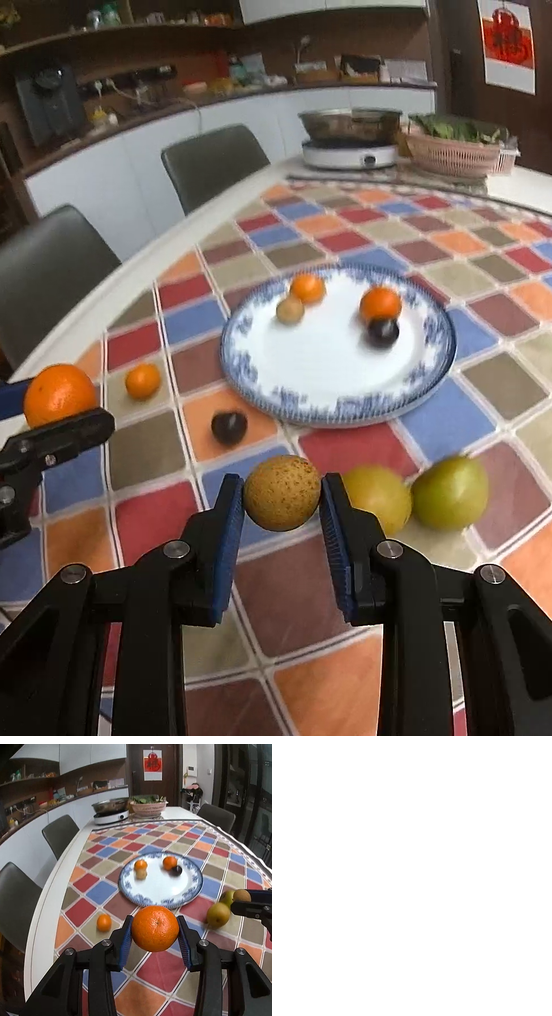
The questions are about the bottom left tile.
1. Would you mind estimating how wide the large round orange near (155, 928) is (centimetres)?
3.8 cm
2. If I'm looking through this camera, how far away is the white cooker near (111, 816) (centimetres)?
67.7 cm
